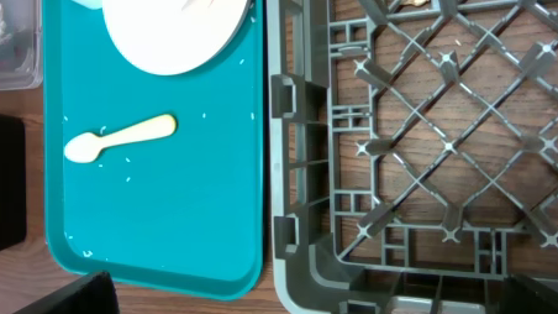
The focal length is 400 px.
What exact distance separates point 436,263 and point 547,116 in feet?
0.46

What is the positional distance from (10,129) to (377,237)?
481mm

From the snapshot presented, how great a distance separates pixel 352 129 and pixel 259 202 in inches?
4.51

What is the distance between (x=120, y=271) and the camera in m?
0.47

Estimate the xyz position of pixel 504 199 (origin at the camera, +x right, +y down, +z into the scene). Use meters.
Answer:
(0.171, 0.032, 0.292)

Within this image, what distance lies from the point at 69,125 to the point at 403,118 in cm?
40.0

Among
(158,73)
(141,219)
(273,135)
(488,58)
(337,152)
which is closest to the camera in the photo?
(273,135)

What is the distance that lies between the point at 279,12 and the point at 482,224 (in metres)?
0.22

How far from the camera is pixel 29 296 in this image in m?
0.56

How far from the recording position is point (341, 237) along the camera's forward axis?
349 millimetres

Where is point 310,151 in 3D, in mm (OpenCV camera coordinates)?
(25, -5, 317)

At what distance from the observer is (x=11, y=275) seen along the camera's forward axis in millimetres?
576

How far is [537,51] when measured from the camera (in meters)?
0.25

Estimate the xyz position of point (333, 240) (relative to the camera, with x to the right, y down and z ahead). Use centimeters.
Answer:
(4.8, 7.2, 34.5)

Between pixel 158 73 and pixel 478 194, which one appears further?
pixel 158 73

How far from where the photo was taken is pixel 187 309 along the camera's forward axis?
44.1cm

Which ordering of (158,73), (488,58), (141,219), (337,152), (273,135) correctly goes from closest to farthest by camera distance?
(273,135)
(488,58)
(337,152)
(158,73)
(141,219)

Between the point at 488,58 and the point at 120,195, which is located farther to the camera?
the point at 120,195

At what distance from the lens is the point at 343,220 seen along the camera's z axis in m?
0.35

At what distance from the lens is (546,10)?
265mm

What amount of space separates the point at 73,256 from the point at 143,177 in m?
0.15

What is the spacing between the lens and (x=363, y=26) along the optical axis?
1.079 ft
